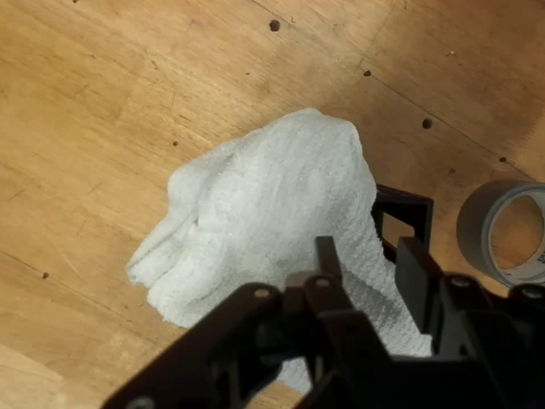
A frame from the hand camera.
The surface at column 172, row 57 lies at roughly 363 millimetres from the camera.
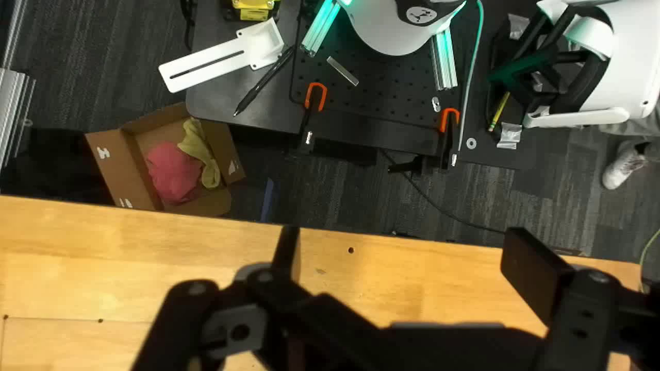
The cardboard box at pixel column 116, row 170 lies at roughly 1106 millimetres from the camera.
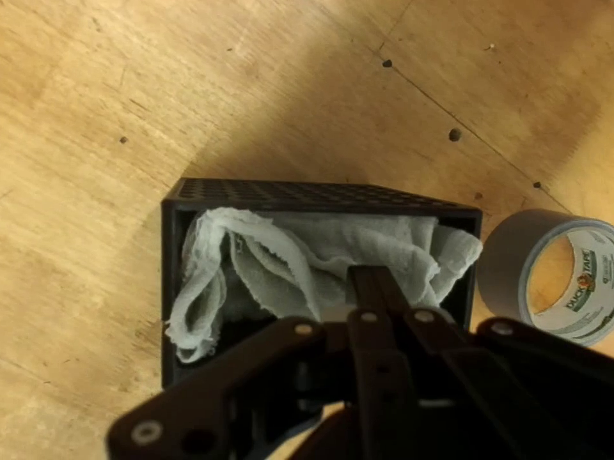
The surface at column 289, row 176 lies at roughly 316 millimetres from the camera.
